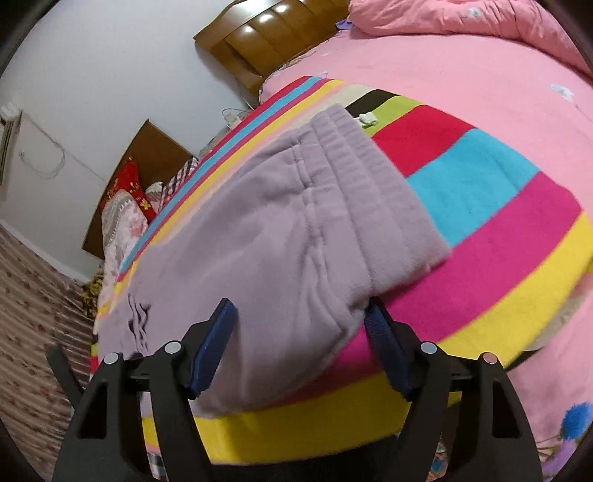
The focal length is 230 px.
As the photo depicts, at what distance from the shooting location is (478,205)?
0.375 feet

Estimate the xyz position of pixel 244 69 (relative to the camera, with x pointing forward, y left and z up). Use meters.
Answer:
(1.106, 0.345, 1.106)

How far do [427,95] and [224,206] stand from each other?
40.7 centimetres

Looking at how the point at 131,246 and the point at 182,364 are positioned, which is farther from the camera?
the point at 131,246

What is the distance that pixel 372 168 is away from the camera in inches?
5.68

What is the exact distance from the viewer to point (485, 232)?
105mm

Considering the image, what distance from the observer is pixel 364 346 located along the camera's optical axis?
4.53 inches

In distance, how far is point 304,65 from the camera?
2.785 ft

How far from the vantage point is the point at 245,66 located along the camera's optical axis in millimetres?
1094

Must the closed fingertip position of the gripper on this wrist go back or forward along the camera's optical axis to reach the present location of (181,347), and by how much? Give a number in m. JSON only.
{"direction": "back", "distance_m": 0.055}

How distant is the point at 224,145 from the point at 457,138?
463 millimetres

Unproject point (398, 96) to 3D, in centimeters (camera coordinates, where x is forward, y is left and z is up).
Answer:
(21.3, -12.0, 17.8)

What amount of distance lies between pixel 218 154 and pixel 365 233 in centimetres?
43.6

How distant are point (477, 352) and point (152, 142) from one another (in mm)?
1835

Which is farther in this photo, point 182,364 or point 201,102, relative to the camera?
point 201,102

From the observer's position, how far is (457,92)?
26.8 centimetres

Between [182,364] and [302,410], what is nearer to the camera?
[182,364]

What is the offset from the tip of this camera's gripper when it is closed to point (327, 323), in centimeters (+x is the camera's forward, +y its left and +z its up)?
(-1.5, -1.4, -0.4)

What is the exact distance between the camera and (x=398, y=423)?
8.4cm

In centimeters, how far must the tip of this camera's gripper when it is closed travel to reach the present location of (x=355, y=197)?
7.6

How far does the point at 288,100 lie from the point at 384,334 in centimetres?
44.0

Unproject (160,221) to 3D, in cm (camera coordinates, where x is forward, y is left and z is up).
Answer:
(51.3, 35.7, 6.0)

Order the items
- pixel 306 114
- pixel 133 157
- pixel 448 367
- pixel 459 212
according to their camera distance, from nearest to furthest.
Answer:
pixel 448 367 → pixel 459 212 → pixel 306 114 → pixel 133 157

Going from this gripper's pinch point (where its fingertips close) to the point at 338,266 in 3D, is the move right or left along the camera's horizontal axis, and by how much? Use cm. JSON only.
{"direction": "right", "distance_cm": 2.1}

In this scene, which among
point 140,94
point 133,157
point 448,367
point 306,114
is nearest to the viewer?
point 448,367

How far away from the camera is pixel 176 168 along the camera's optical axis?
1483 millimetres

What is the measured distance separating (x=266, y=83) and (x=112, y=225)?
134.4 cm
